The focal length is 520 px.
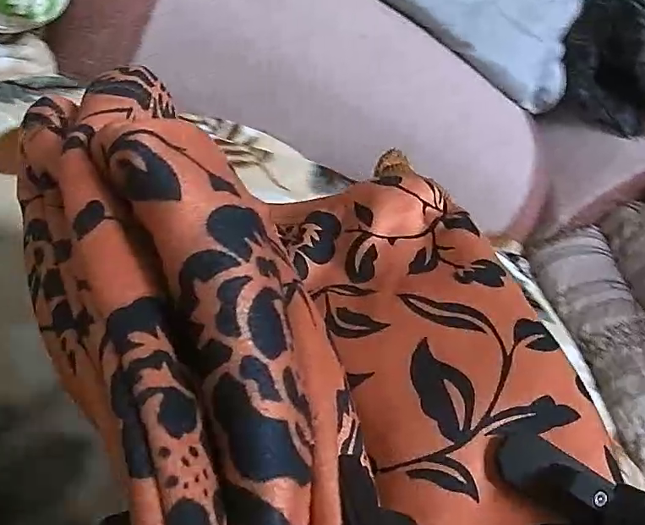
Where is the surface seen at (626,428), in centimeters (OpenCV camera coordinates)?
(46.8, 22.6, 65.7)

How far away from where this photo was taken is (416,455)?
0.530 ft

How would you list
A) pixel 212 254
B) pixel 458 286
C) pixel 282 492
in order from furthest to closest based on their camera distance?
1. pixel 458 286
2. pixel 212 254
3. pixel 282 492

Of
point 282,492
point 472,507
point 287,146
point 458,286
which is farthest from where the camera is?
point 287,146

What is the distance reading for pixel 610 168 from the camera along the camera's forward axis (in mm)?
877

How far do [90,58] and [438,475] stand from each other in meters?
0.50

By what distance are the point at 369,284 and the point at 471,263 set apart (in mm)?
48

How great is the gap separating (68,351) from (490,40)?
2.654 feet

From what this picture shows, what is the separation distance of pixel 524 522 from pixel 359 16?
59.9 centimetres

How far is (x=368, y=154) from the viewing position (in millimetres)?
651

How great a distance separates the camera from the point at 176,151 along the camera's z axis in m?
0.12

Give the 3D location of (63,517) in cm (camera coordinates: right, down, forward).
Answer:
(-10.9, 10.7, 18.2)

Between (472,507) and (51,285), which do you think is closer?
(51,285)

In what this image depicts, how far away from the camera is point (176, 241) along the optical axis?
102 mm

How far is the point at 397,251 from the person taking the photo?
0.23m

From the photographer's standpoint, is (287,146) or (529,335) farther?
(287,146)

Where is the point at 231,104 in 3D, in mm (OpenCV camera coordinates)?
(-96, -177, 554)

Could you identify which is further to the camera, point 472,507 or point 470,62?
point 470,62

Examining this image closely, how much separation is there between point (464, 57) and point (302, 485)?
789 millimetres

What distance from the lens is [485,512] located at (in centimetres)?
15.6

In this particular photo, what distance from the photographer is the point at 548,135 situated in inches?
37.66

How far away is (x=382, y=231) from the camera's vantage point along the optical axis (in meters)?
0.23

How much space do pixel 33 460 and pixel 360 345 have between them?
15.1cm
